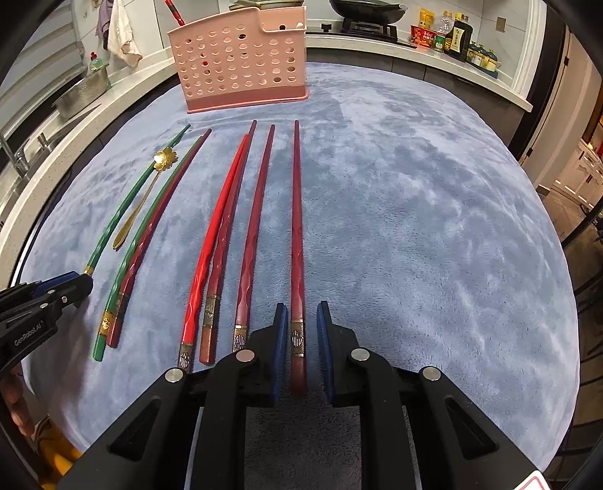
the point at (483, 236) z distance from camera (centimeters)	14.1
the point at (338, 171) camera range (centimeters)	17.8
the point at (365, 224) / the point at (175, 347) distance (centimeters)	14.3
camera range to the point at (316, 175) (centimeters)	17.6
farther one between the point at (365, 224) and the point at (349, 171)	point at (349, 171)
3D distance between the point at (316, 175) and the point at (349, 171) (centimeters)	2.7
